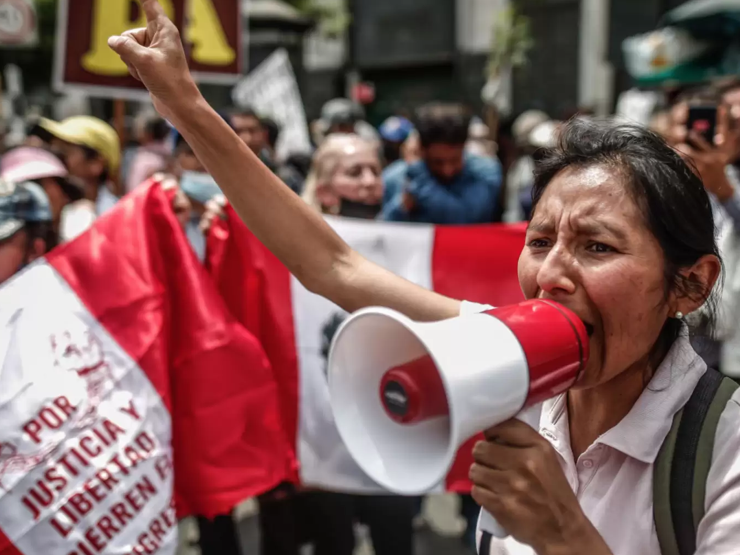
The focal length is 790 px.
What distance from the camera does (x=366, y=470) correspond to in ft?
3.26

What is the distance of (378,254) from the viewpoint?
299 cm

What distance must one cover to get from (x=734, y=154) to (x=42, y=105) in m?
23.2

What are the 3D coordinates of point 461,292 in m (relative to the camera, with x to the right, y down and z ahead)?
(0.35, 0.06, 3.00)

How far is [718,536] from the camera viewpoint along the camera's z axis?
1032 millimetres

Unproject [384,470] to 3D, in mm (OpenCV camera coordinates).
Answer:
(18, 239, 979)

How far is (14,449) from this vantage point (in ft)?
6.45

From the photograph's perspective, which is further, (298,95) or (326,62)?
(326,62)

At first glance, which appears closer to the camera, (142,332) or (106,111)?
(142,332)

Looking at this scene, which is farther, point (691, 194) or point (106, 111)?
point (106, 111)

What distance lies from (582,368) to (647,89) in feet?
40.2

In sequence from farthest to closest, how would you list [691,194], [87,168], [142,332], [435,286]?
[87,168] → [435,286] → [142,332] → [691,194]

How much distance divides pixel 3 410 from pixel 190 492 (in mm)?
611

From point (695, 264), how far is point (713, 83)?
13.5ft

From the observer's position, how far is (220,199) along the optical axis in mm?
2707

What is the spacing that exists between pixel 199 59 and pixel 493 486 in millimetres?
4874

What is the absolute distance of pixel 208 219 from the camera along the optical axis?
8.79ft

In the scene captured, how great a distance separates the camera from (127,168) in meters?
7.32

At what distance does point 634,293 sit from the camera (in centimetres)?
110

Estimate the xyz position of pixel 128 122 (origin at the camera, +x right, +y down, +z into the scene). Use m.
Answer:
(-5.32, -3.40, 17.33)

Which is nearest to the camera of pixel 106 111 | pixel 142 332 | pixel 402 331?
pixel 402 331

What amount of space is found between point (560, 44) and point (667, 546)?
16.7 m

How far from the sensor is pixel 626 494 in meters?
1.15
